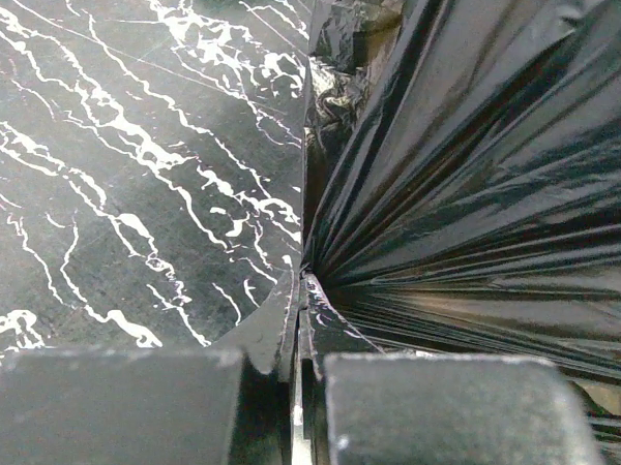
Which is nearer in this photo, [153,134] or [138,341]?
[138,341]

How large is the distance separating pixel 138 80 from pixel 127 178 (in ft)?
0.28

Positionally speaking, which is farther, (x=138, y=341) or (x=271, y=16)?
(x=271, y=16)

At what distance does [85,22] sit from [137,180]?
0.461 feet

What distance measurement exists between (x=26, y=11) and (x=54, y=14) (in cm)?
2.0

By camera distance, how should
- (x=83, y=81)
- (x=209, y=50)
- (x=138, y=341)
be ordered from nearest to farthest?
(x=138, y=341) < (x=83, y=81) < (x=209, y=50)

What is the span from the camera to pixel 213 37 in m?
0.35

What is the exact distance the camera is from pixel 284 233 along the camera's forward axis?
1.092ft

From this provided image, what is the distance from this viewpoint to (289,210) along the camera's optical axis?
0.34 metres

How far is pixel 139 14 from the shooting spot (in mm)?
334

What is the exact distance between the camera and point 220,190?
1.072 ft

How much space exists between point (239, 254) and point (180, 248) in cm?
4.6

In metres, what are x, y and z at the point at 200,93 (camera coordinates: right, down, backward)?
(-0.092, -0.117, -0.335)

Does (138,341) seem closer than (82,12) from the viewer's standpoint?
Yes

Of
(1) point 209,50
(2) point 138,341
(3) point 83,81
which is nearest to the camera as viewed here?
(2) point 138,341

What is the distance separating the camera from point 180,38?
33.9cm

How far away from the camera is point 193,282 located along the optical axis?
31.1 cm

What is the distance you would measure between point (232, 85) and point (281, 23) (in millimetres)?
78

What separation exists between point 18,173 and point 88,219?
2.43 inches

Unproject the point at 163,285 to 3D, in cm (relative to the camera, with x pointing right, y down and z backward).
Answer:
(-11.3, 4.1, -30.6)

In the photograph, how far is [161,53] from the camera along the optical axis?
1.095 feet

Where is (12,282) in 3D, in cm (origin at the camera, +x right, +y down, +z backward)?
(-21.4, 3.6, -28.3)

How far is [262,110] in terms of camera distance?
345mm
